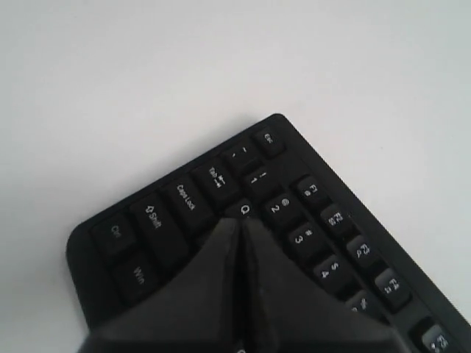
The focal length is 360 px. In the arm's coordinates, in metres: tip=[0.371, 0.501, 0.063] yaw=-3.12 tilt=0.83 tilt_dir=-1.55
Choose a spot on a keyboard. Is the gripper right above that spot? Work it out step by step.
Keyboard: pixel (266, 174)
Going straight down, the gripper lands at: (232, 293)
Offset right in the image ≈ 0.016 m
Offset up in the image ≈ 0.059 m
Image right, in the arm's axes = (cos(yaw), sin(yaw)) = (cos(-3.12), sin(-3.12)) = (-1.000, -0.022)
Image up, in the arm's axes = (-sin(yaw), cos(yaw)) = (0.022, -1.000)
Move = offset right × image right + offset up × image up = 0.016 × (-1.000, -0.022) + 0.059 × (0.022, -1.000) = (-0.015, -0.059) m
New position = tip + move = (0.371, 0.501) + (-0.015, -0.059) = (0.356, 0.442) m
Length of the move = √((-0.015)² + (-0.059)²) = 0.061 m
Lined up (within 0.02 m)? 0.061 ≥ 0.02, so no
